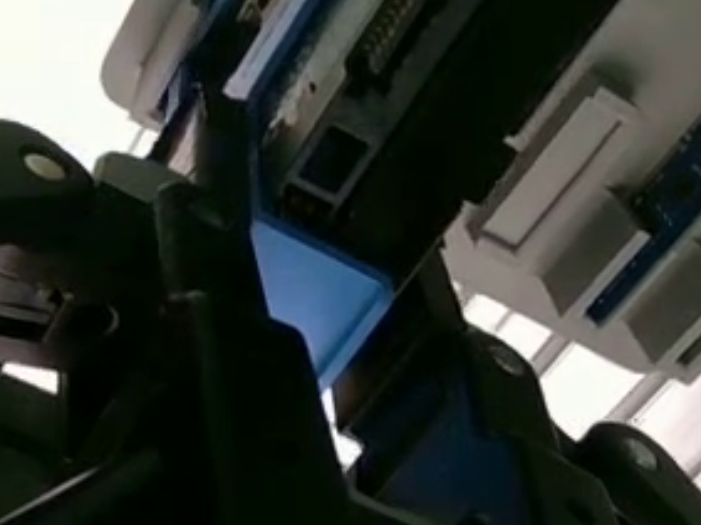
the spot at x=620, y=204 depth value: 29.4 centimetres
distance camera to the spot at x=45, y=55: 26.9 centimetres
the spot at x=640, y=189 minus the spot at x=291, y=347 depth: 20.5 centimetres
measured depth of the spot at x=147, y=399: 9.0 centimetres
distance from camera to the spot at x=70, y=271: 10.3 centimetres
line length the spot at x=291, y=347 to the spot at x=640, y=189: 22.6 centimetres
